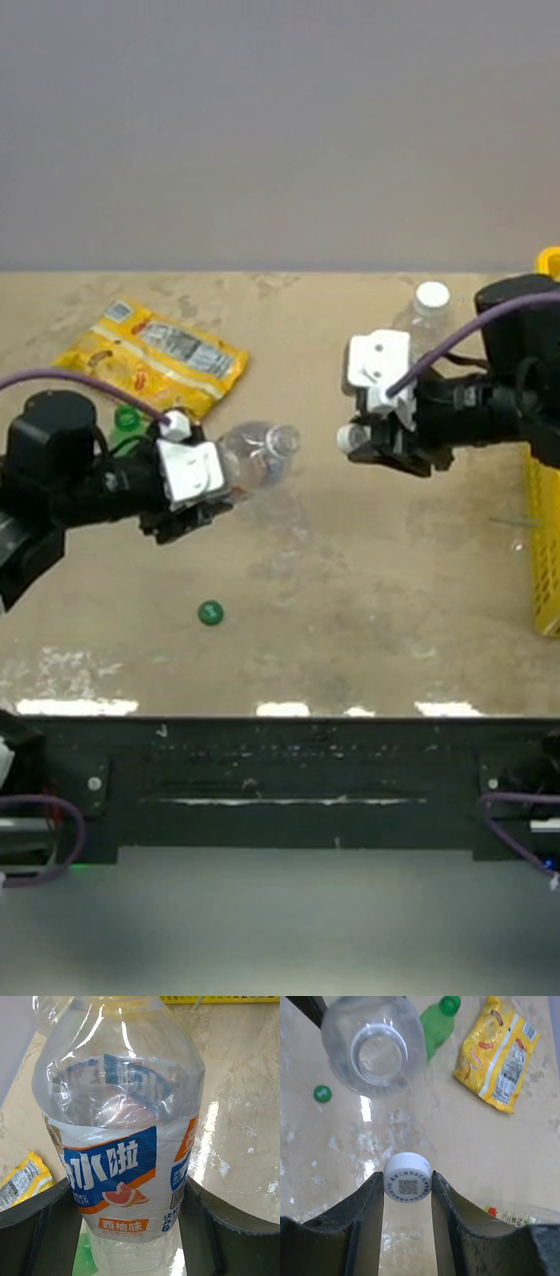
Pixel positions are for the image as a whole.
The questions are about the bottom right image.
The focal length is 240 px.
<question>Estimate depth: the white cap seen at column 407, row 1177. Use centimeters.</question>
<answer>14.0 cm</answer>
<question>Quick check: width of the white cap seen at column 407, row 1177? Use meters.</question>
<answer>0.027 m</answer>
